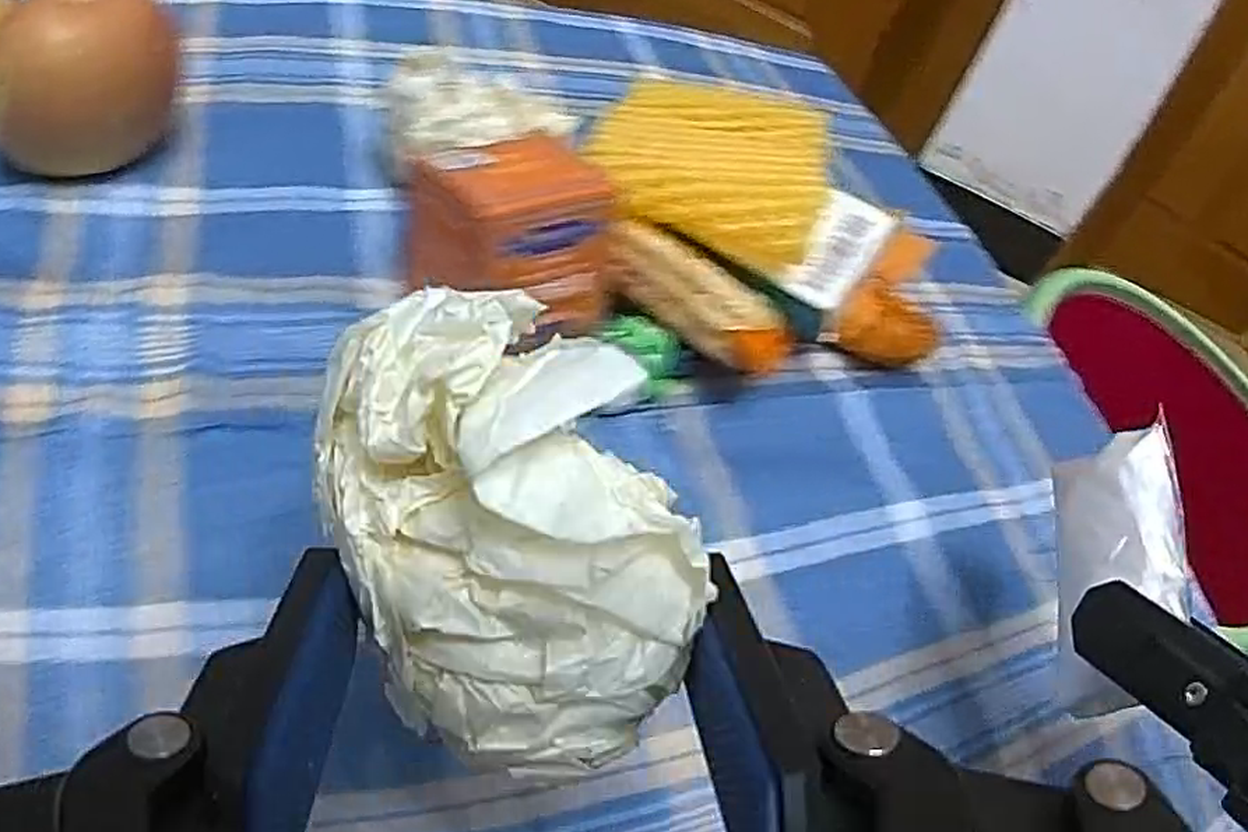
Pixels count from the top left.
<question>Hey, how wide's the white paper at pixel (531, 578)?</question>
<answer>The physical width of the white paper at pixel (531, 578) comes out to 0.040 metres.</answer>
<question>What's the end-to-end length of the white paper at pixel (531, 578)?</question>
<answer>The object referred to as the white paper at pixel (531, 578) is roughly 0.067 metres long.</answer>
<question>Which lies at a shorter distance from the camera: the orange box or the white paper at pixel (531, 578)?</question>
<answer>Weighing the orange box against the white paper at pixel (531, 578) for camera distance, the nearer is the white paper.</answer>
